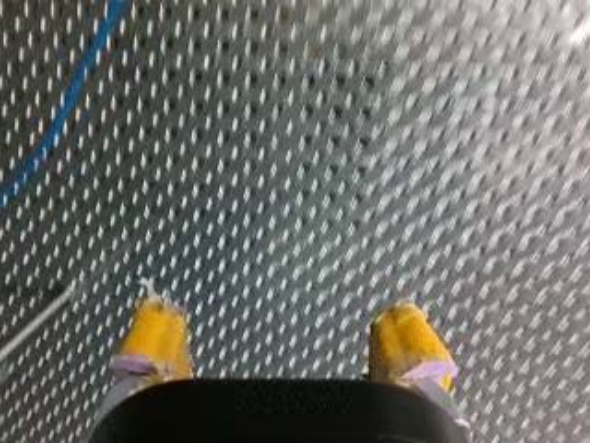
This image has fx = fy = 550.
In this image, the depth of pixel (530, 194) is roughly 38.9cm.
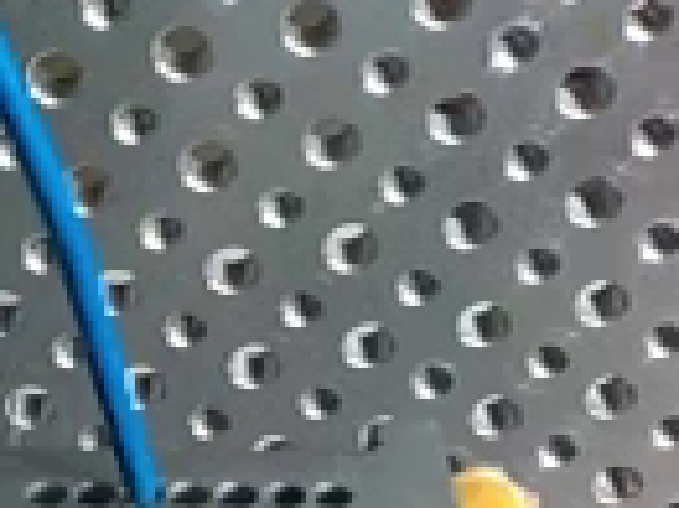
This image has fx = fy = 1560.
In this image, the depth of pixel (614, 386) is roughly 28.4cm.
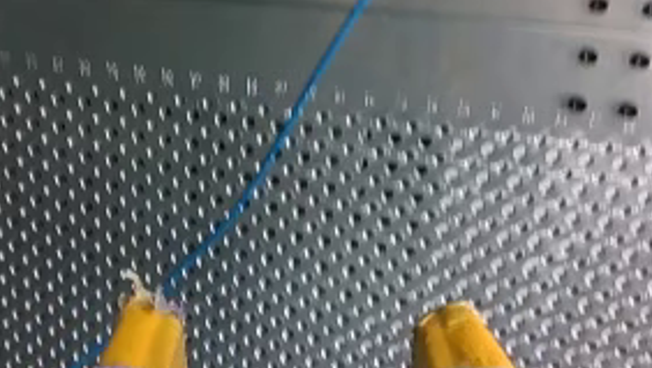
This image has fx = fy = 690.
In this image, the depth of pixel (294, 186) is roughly 48.3cm.
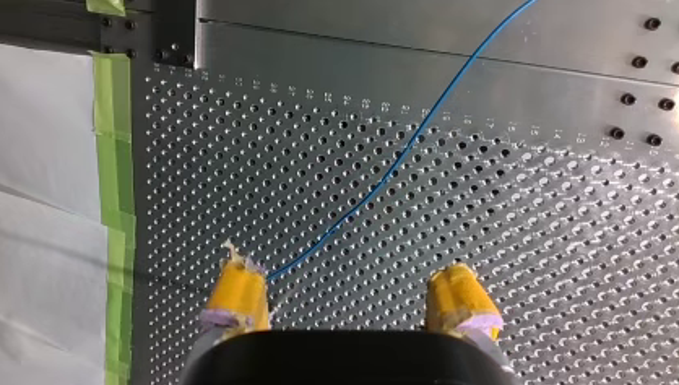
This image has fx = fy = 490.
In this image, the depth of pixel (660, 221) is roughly 43.9cm.
